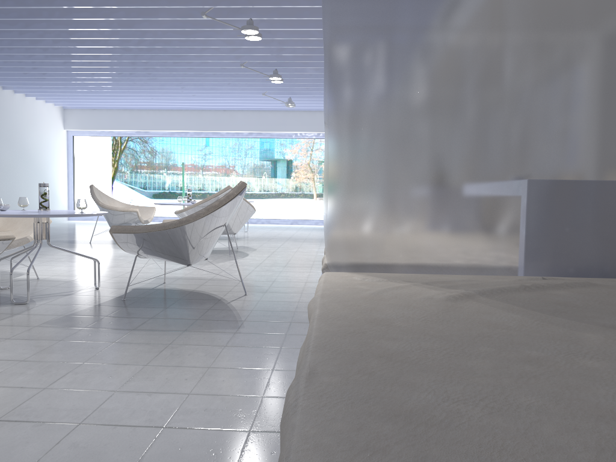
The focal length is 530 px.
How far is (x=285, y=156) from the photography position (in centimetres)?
1324

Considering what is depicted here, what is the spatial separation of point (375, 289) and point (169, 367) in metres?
0.96

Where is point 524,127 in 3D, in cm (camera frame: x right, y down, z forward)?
(82, -39, 201)

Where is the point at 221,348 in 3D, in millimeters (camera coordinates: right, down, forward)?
(-378, 512, 2335)

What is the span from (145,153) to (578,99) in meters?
12.6

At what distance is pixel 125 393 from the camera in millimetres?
1790

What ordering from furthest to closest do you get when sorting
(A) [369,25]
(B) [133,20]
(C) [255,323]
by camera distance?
(B) [133,20], (C) [255,323], (A) [369,25]

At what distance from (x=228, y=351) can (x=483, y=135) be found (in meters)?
1.37

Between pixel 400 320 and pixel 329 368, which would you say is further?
pixel 400 320

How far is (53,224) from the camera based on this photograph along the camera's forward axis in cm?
1063

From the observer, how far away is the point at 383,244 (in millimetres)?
2047

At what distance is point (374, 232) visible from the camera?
2.06m

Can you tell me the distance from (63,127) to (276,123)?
184 inches

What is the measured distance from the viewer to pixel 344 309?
1.29 m

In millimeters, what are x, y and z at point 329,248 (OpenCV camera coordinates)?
(82, 66, 2044)

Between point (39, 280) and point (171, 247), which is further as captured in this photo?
point (39, 280)

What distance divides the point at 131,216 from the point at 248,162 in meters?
6.95

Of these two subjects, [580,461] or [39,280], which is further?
[39,280]

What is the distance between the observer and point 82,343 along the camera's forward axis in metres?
2.36

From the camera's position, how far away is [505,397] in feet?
2.38

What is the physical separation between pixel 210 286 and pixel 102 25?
3.67m

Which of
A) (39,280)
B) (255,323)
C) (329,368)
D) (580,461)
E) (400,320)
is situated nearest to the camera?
(580,461)

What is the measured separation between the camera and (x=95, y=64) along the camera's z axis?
7666mm
